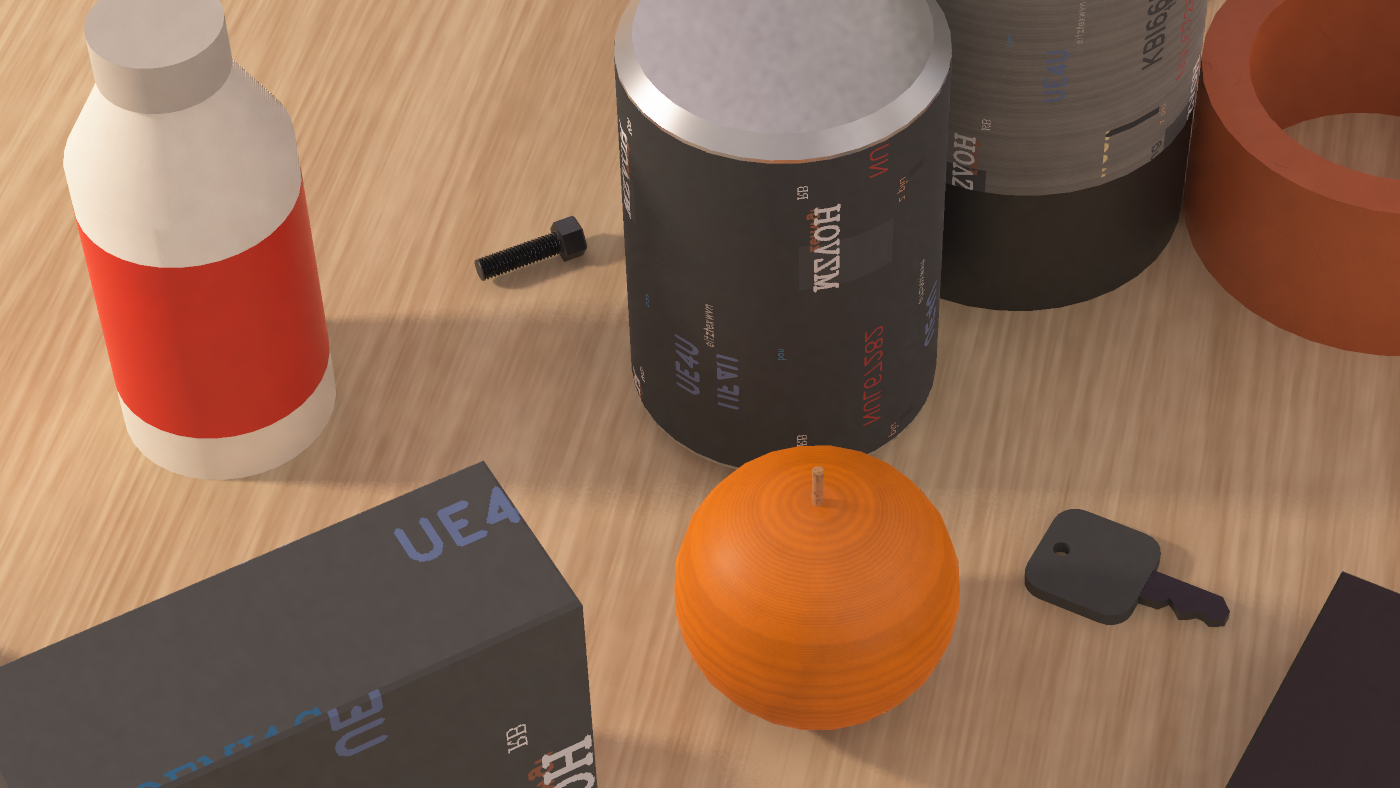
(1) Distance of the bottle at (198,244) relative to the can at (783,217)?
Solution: Close to 0.129m.
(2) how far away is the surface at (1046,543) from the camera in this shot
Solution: It's roughly 0.715m from the lens.
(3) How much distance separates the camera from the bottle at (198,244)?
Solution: 0.680m.
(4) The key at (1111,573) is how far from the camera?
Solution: The camera is 0.708m from the key at (1111,573).
